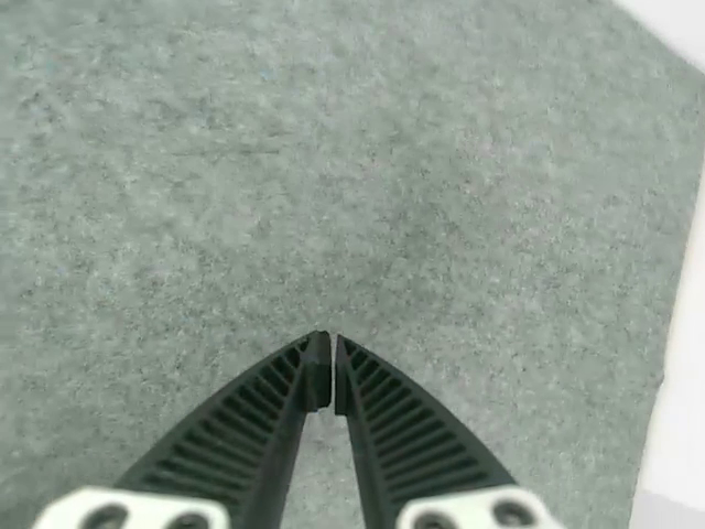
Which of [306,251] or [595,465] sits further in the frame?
[595,465]

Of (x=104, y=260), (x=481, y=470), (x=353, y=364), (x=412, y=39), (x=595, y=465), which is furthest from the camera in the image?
(x=595, y=465)

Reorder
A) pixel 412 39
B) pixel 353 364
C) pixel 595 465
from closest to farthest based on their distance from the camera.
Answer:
pixel 353 364
pixel 412 39
pixel 595 465

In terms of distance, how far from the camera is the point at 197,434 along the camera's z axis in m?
0.091

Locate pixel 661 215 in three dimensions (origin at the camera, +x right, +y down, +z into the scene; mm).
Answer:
(277, -46, 464)

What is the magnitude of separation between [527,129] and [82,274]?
0.330m

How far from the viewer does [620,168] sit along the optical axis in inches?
17.38

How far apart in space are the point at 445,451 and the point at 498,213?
0.316 metres

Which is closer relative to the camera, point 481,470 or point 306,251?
point 481,470

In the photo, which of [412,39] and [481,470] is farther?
[412,39]

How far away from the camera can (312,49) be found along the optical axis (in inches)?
12.66

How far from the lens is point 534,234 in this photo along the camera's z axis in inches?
15.76

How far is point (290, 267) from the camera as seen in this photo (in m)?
0.315

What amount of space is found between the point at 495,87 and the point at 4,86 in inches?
12.48

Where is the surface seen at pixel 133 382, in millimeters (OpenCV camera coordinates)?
(-128, 65, 277)

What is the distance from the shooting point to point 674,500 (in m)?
0.467

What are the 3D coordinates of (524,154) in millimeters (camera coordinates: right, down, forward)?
(128, -88, 396)

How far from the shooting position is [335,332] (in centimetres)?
32.8

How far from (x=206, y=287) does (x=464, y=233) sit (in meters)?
0.189

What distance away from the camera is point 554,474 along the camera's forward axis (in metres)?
0.405

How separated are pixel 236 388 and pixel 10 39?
25.7 centimetres

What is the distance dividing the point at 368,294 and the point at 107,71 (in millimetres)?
202

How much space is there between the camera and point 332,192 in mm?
327
